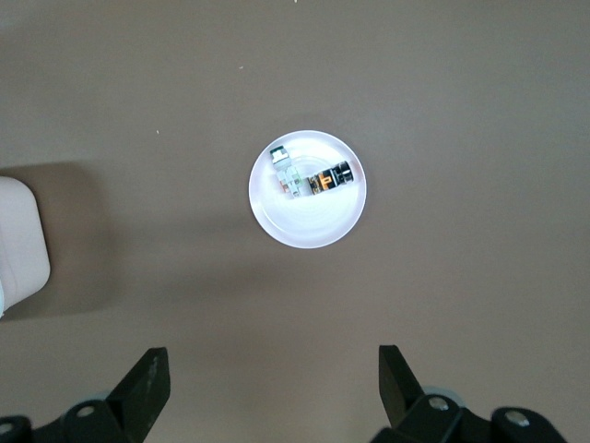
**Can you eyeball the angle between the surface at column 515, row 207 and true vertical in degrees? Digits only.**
90

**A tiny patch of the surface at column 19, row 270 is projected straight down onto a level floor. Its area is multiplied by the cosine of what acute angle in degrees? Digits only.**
79

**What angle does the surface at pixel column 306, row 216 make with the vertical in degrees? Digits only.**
89

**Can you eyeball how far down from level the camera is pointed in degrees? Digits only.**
82

